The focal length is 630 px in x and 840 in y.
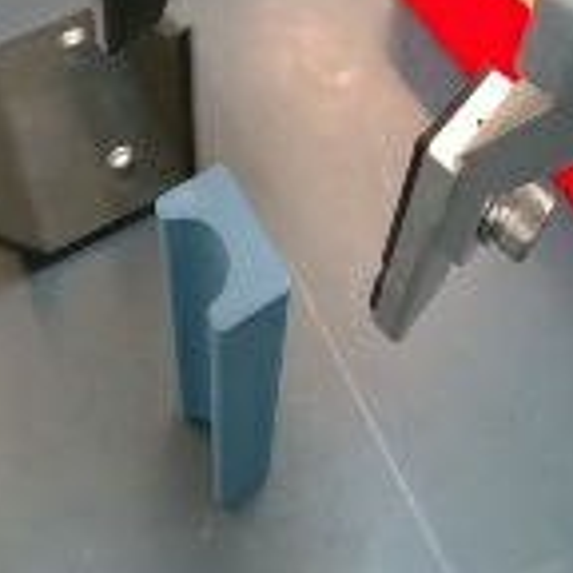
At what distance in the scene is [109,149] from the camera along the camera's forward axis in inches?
12.07

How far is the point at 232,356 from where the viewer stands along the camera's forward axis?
0.559 feet

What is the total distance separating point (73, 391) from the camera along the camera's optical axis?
256 mm

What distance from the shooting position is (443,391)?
27.3 centimetres

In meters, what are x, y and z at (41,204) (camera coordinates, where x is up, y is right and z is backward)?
(0.029, -0.117, -0.287)

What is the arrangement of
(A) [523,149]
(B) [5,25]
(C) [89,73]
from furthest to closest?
(B) [5,25] > (C) [89,73] > (A) [523,149]

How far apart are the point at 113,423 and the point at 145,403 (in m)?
0.014

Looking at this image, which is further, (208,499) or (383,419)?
(383,419)

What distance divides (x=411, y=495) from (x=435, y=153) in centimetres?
16.9

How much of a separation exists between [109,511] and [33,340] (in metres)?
0.070

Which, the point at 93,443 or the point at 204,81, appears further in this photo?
the point at 204,81

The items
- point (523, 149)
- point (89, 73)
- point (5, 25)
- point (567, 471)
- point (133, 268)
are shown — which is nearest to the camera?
point (523, 149)

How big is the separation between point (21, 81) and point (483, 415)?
0.261 metres

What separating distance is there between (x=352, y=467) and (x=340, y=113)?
0.492ft

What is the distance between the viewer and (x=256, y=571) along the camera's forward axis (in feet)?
0.766

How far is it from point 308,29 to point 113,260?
0.161 meters

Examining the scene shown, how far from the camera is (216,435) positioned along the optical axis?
0.202 metres

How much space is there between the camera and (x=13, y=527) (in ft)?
0.756

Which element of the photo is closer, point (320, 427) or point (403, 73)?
point (320, 427)

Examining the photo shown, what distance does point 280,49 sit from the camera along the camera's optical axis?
0.357 m

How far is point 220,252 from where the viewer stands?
0.581 feet

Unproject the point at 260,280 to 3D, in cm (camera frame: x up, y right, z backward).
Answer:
(0.1, -0.7, -16.7)

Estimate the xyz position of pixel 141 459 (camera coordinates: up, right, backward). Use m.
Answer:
(-0.052, -0.058, -0.247)
